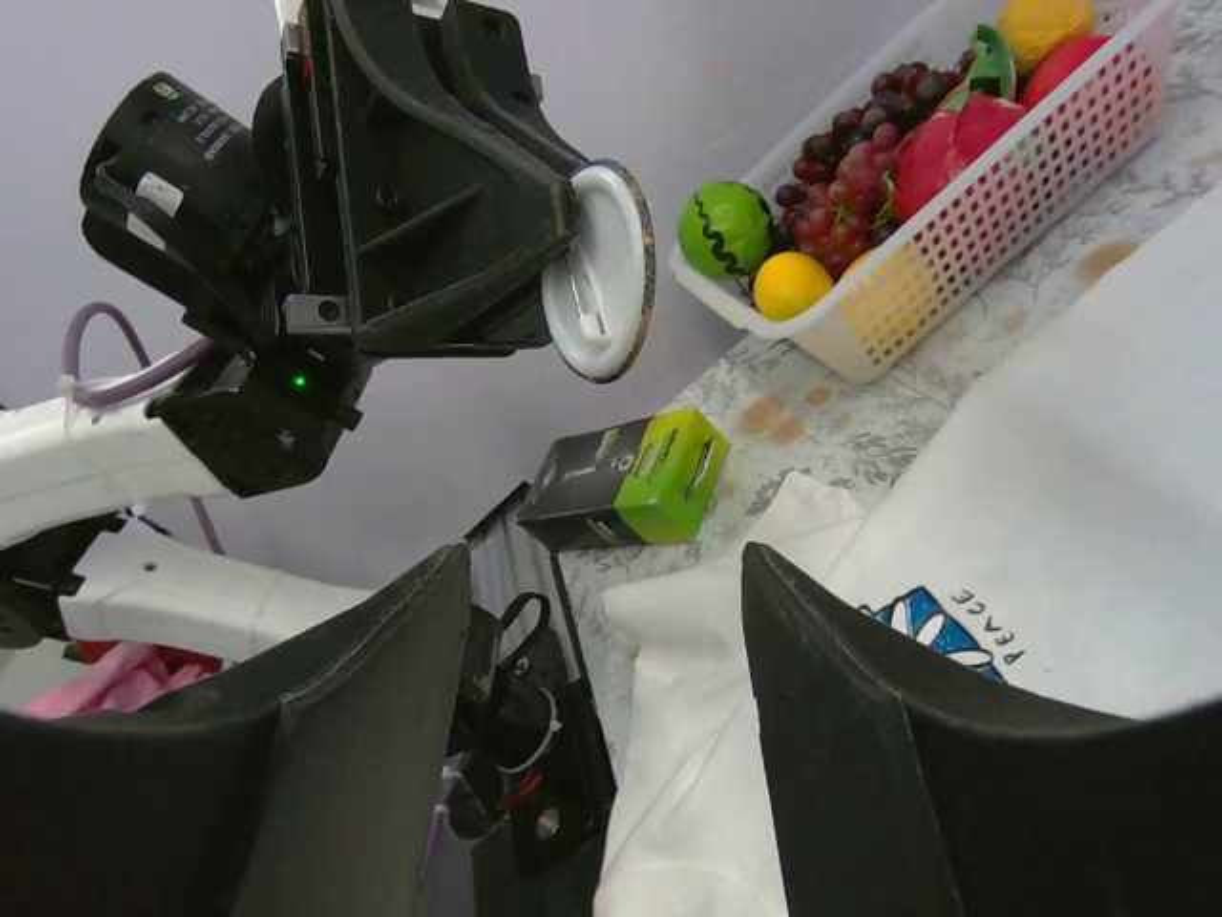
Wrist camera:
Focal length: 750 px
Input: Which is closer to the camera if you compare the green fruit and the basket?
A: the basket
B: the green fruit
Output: A
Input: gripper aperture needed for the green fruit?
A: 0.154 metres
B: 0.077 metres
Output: B
